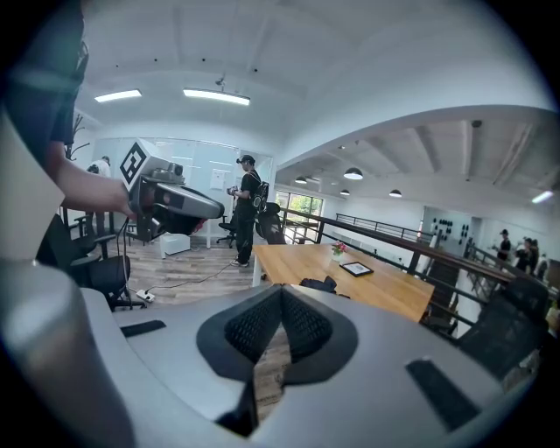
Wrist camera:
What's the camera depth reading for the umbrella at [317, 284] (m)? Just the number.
0.49
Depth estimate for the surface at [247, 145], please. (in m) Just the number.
3.07
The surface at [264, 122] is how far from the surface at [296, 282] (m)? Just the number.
3.80
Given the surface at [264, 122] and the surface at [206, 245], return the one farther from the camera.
surface at [264, 122]
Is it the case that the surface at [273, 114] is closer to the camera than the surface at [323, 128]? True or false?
False
